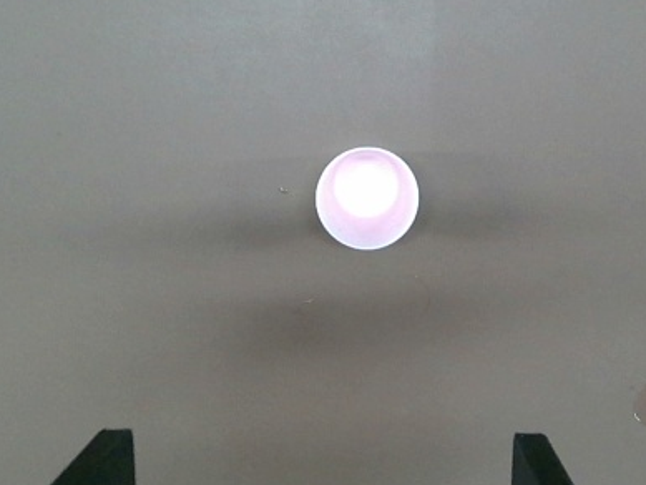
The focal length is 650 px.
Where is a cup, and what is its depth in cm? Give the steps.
Position in the image: (367, 198)
Edges: (314, 198), (419, 198)
Size in pixels = 419 - 314 = 105 px
True size: about 8.4 cm
Depth = focal length * true size / size in pixels = 650 * 8.4 / 105 = 52.0 cm
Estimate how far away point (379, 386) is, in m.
0.587
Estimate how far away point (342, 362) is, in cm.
58.2
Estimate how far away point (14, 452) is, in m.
0.587
